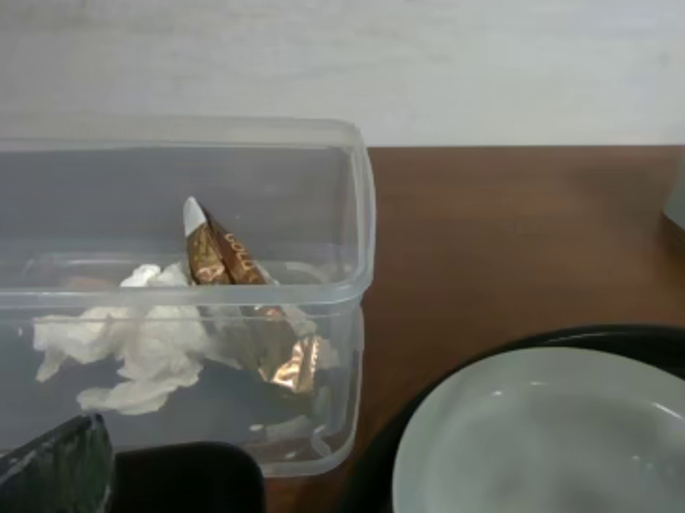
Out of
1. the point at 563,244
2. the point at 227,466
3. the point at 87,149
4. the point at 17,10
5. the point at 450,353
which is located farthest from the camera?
the point at 17,10

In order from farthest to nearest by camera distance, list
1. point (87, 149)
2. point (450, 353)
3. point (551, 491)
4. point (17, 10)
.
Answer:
1. point (17, 10)
2. point (87, 149)
3. point (450, 353)
4. point (551, 491)

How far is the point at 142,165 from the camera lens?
40.6 cm

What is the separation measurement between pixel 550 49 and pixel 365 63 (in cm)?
18.7

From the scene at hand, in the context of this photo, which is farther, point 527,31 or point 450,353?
point 527,31

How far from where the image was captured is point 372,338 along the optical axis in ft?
1.24

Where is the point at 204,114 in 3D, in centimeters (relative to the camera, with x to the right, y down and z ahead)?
(-13.0, -13.7, 60.1)

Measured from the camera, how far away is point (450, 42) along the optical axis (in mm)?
578

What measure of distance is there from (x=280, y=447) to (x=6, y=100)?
1.498 feet

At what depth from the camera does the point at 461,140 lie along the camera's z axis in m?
0.64

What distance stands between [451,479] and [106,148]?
28.7 centimetres

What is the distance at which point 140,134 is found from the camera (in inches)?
15.75

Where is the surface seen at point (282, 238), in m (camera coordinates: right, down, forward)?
(-0.040, -0.013, 0.433)

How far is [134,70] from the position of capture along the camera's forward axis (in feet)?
1.89

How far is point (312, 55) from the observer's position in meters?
0.58

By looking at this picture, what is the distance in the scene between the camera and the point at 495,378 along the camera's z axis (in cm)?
32.3

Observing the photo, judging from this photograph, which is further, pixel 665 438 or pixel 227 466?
pixel 665 438

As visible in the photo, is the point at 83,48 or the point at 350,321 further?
the point at 83,48

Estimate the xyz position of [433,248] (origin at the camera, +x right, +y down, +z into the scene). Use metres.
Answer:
(0.070, -0.007, 0.466)

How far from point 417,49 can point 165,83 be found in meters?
0.24

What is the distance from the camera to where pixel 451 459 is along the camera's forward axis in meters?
0.29

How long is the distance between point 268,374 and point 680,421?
21.2cm
